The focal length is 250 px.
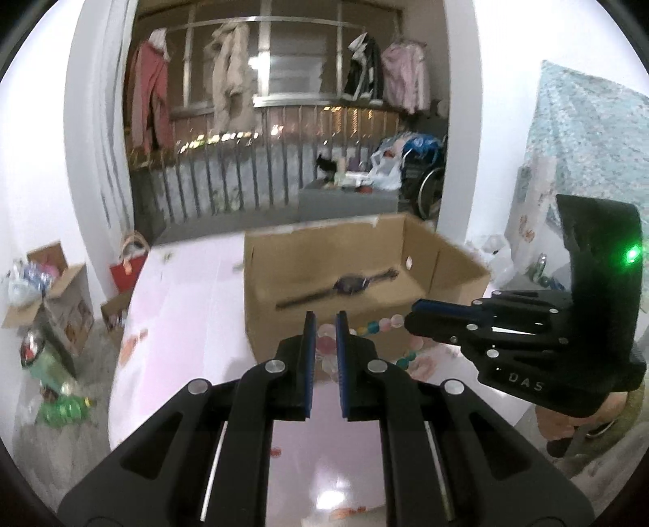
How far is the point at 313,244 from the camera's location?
42.1 centimetres

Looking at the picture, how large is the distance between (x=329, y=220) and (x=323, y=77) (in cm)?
173.9

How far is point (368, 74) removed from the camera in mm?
1596

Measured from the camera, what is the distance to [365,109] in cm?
215.5

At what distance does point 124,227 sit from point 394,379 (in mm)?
1503

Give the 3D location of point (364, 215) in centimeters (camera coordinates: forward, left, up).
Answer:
(133.4, -20.7, 23.2)

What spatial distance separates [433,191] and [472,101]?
0.849m

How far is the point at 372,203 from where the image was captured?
4.213ft

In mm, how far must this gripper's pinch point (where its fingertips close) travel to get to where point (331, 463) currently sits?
176

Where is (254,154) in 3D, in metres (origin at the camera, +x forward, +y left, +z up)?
(2.114, 0.669, 0.971)

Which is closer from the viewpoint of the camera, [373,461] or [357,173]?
[373,461]

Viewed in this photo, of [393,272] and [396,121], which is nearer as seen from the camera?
[393,272]

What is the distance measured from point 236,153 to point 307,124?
72.0 cm

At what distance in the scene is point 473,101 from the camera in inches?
40.58

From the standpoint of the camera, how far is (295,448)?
19.8 cm

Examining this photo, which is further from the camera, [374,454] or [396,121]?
[396,121]

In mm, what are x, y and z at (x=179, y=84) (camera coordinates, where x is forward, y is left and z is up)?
(1609, 1385, 1645)

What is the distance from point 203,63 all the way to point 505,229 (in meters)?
2.952

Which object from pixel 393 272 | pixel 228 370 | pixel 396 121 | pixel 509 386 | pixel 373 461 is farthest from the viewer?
pixel 396 121

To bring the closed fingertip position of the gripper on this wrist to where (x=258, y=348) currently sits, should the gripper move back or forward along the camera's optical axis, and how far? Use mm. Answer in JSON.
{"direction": "forward", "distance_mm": 99}

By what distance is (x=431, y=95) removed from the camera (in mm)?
1751

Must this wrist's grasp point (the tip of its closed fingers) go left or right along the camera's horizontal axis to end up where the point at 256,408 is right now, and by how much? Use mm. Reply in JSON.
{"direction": "left", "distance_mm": 19}

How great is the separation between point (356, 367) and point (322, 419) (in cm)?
20.4

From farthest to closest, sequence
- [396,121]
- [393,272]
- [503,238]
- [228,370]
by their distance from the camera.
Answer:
[396,121], [503,238], [393,272], [228,370]

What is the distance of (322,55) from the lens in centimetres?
191.3

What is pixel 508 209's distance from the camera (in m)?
1.360

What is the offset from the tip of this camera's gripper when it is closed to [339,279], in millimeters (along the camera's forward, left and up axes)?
(327, -26, -4)
